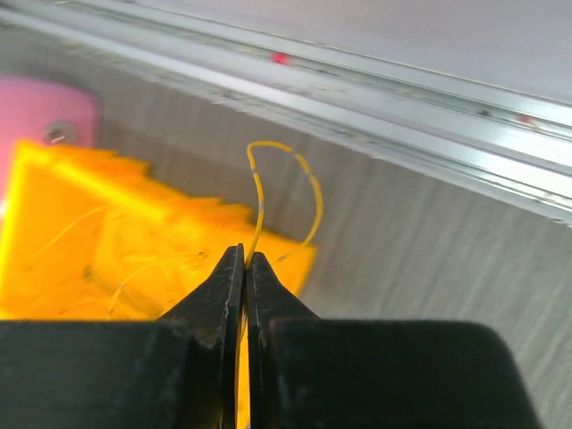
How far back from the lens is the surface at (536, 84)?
Roughly 23.2 cm.

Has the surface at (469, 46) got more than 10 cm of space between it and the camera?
yes

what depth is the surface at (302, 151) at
The surface at (302, 151) sits about 23.5 cm away.

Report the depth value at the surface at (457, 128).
It's roughly 24.7 cm from the lens.

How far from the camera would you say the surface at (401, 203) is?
The surface at (401, 203) sits about 21.7 cm away.

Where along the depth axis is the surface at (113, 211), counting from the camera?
Its depth is about 28.3 cm.

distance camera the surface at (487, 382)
3.3 cm.

